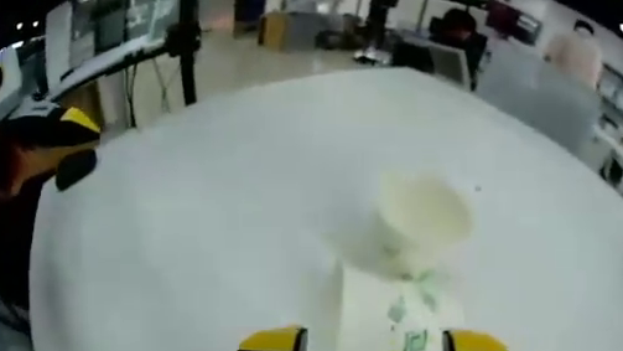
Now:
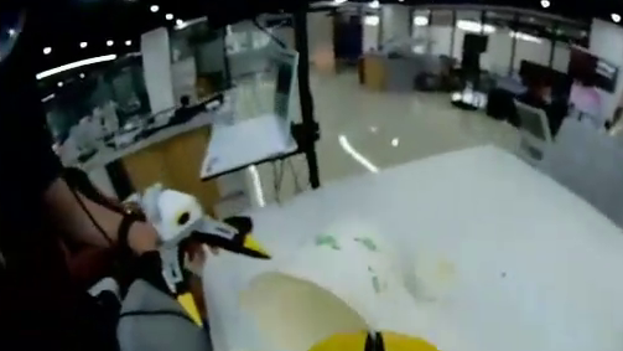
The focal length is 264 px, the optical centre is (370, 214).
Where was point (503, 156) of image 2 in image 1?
[427, 79]
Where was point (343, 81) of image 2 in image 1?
[241, 45]
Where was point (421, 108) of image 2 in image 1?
[322, 66]
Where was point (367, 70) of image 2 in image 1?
[267, 29]
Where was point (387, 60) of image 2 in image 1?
[288, 17]
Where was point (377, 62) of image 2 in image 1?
[278, 20]
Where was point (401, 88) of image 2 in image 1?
[302, 46]
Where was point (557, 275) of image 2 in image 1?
[540, 192]
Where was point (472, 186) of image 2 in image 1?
[398, 97]
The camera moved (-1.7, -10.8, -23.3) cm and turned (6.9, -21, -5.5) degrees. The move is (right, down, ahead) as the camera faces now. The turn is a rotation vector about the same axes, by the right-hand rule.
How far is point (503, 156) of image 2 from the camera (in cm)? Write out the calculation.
In image 1: (427, 79)
Lens distortion: too large to triangulate
Estimated depth ≈ 98.7 cm
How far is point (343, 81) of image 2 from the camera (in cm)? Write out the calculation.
In image 1: (241, 45)
Lens distortion: too large to triangulate
Estimated depth ≈ 524.1 cm
